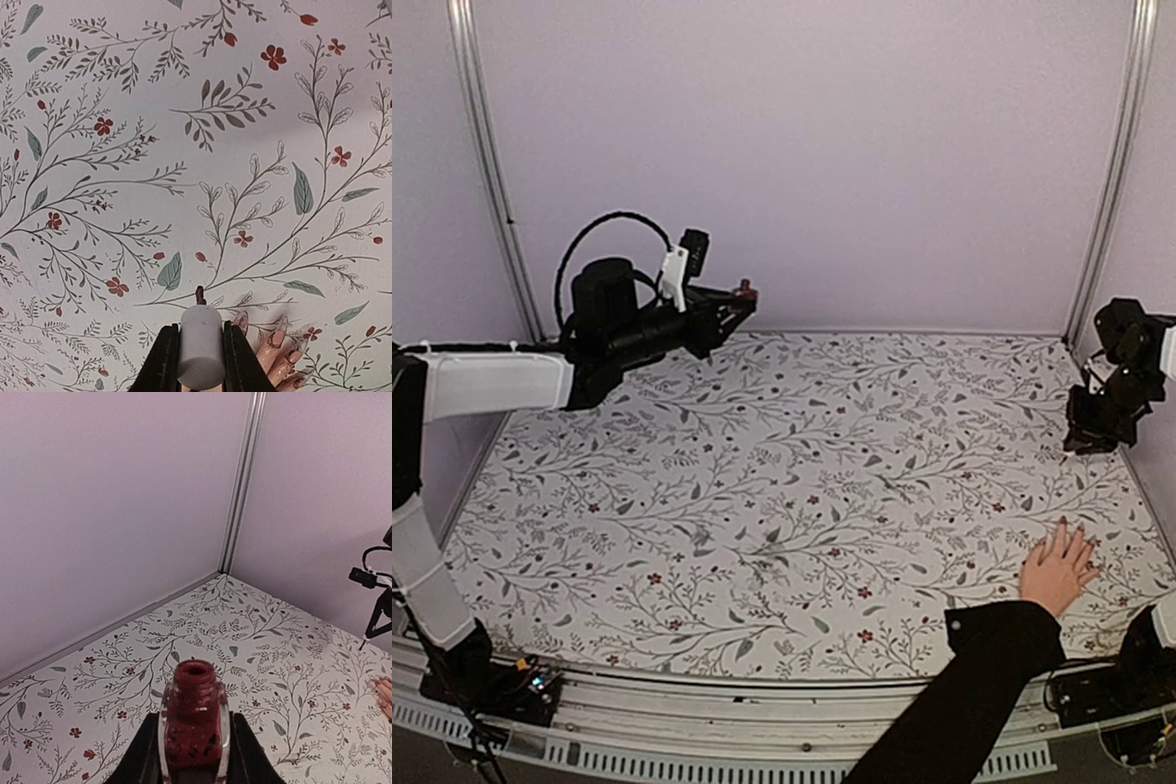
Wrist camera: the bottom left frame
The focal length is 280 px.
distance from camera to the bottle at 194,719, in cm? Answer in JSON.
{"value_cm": 7.5}
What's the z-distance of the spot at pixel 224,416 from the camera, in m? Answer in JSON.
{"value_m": 0.579}
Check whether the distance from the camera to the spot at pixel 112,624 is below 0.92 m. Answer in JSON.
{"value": true}
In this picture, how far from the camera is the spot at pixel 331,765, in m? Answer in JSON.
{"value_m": 0.325}
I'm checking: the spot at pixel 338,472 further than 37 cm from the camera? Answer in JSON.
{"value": true}
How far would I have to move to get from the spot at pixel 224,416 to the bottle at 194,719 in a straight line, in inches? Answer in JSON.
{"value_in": 26.7}
